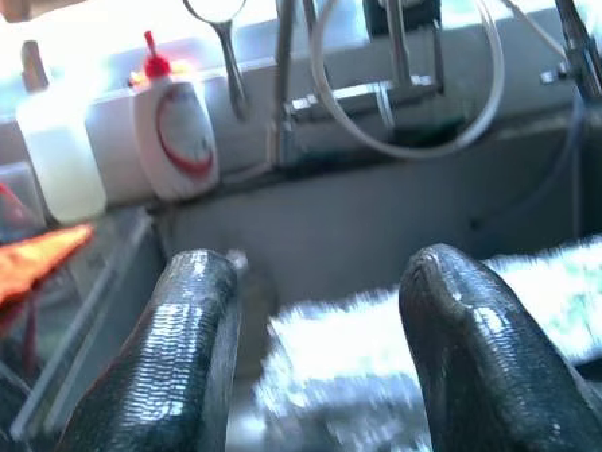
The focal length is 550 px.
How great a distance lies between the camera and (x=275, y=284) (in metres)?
0.652

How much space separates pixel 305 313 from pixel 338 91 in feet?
1.476

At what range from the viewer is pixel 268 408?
18.3cm

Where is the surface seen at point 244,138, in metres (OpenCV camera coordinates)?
(-0.070, -0.107, 0.666)

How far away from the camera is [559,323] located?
187 millimetres

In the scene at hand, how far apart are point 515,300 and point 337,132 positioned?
0.566 metres

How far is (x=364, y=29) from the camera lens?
67.0cm

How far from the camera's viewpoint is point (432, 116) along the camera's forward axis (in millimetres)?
659

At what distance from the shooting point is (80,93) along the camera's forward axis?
0.628 m

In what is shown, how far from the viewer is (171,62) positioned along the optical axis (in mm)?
644

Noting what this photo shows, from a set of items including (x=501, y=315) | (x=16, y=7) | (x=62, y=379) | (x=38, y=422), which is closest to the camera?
(x=501, y=315)

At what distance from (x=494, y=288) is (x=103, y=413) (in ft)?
0.181

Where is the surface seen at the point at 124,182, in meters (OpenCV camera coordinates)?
(-0.215, -0.052, 0.655)

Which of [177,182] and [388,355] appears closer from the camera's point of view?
[388,355]

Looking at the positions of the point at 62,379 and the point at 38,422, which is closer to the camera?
the point at 38,422

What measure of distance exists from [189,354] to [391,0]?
621mm

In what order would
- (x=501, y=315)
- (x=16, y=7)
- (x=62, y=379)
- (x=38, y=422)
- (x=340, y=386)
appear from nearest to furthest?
(x=501, y=315) → (x=340, y=386) → (x=38, y=422) → (x=62, y=379) → (x=16, y=7)

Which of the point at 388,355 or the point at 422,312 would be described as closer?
the point at 422,312

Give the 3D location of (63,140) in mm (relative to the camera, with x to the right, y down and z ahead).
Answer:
(-264, -94, 599)

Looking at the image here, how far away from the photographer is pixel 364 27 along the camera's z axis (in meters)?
0.670

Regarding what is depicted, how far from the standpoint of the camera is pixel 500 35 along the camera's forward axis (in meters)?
0.660

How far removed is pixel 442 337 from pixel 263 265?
56.9 cm

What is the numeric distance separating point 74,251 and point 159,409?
1.557ft
